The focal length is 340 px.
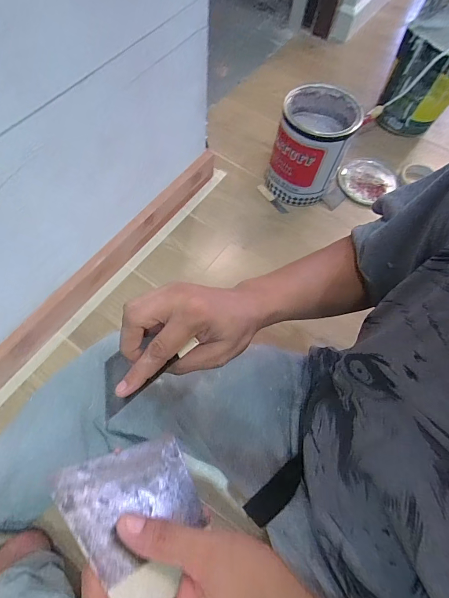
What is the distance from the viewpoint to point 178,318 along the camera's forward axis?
280mm

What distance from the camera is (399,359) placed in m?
0.318

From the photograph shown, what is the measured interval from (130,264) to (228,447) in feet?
1.541

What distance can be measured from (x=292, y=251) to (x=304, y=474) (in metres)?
0.531

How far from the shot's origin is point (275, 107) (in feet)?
3.326

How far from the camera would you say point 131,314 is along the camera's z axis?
276mm

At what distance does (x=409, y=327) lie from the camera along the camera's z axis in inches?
12.19

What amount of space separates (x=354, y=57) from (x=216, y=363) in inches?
50.85

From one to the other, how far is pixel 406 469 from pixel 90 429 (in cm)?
37.9

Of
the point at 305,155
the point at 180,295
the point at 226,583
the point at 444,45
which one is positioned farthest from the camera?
the point at 444,45

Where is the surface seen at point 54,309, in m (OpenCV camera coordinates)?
(-0.331, 0.019, 0.633)

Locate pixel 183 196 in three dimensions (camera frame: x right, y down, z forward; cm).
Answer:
(-10.1, -24.6, 80.3)

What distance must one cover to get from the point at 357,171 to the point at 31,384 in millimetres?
924

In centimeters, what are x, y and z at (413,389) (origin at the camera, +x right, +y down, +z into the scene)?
(16.2, 7.8, 30.3)

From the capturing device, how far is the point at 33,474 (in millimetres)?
460

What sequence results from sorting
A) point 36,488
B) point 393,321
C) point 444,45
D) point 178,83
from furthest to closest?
point 444,45 > point 178,83 > point 36,488 > point 393,321

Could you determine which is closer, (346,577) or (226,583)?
(226,583)

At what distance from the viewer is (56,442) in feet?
1.512

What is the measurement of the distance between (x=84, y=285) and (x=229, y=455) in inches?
17.64

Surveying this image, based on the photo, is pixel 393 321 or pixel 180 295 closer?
pixel 180 295

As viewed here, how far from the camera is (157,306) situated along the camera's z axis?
0.284m

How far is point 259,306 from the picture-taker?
34.7 centimetres

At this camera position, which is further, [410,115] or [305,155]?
[410,115]
